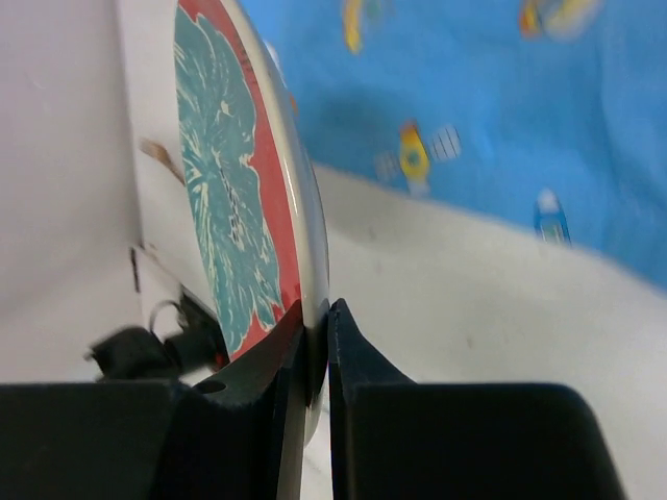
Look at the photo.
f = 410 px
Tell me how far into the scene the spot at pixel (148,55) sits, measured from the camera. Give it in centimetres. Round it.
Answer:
56 cm
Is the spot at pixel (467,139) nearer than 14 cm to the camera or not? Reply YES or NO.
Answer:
NO
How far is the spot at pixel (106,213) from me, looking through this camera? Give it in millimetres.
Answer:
716 mm
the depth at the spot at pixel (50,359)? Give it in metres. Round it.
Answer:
0.74 m
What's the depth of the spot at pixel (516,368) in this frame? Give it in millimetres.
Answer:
259 mm
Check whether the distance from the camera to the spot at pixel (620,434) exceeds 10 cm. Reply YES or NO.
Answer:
YES
